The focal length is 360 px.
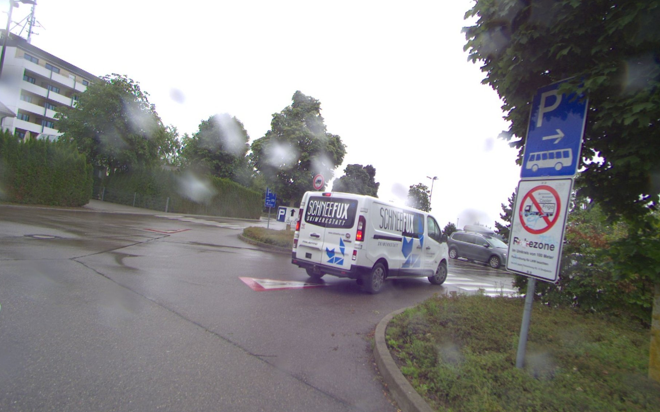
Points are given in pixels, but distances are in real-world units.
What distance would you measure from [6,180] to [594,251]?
2200 centimetres

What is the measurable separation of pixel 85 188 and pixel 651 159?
2274cm

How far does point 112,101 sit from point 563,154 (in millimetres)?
26433

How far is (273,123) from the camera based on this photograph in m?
15.3

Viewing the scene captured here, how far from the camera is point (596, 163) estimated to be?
350 centimetres

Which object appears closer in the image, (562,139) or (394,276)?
(562,139)

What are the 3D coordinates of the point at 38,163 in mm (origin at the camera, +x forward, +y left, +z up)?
(17675, 13886, 1937)

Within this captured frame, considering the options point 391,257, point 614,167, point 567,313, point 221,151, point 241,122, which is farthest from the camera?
point 241,122

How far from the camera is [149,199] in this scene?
2530 cm

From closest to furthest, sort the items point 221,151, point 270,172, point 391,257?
point 391,257, point 270,172, point 221,151

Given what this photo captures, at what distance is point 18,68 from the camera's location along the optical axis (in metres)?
54.4

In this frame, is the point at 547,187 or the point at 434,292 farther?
the point at 434,292

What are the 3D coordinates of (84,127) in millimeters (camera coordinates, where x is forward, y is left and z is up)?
(24211, 16075, 4964)

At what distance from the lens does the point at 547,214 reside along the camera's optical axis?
10.8 ft

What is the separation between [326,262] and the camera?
23.8ft

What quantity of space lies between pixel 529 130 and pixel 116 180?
28431mm

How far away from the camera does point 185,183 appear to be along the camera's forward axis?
26.6 metres

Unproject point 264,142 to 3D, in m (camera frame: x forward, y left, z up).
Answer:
(15.75, 2.83, 2.62)

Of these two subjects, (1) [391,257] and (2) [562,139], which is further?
(1) [391,257]

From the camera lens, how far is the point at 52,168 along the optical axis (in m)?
18.2

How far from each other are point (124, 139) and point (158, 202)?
15.4 ft

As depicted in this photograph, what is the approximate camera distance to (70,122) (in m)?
24.3

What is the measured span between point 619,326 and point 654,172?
4374mm
